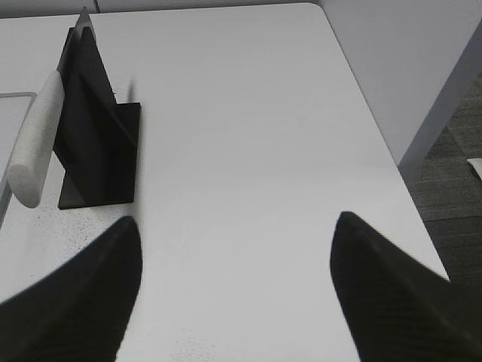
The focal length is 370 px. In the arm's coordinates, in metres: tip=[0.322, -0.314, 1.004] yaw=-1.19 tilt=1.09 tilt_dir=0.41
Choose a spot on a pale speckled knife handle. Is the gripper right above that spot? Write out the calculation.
Pale speckled knife handle: at (34, 143)
Spot straight below the gripper: below the picture
Offset right in the picture: about -0.145 m
Offset up in the picture: about 0.123 m
Picture right, in the arm's axes = (cos(yaw), sin(yaw)) = (cos(-1.19), sin(-1.19)) = (0.372, -0.928)
Picture up, in the arm's axes = (-sin(yaw), cos(yaw)) = (0.928, 0.372)
Move = offset right * picture right + offset up * picture up = -0.145 * (0.372, -0.928) + 0.123 * (0.928, 0.372) = (0.060, 0.180) m
New position = tip + move = (0.322, -0.314) + (0.060, 0.180) = (0.382, -0.134) m
Distance to move = sqrt(0.060^2 + 0.180^2) = 0.190 m
Lined up (within 0.02 m)? 0.190 >= 0.02, so no
